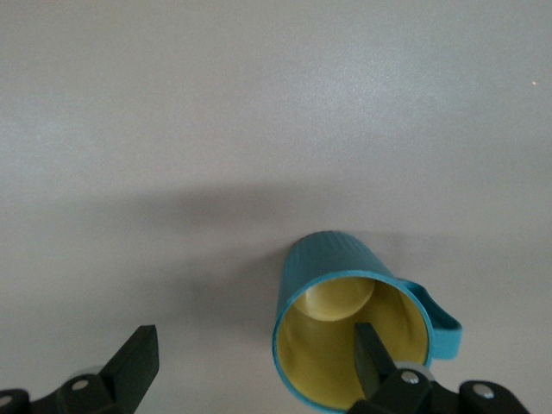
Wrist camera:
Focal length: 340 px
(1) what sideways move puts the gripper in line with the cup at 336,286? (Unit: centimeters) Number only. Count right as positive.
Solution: +5.6
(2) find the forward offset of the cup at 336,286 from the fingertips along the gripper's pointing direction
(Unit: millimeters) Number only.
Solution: 89
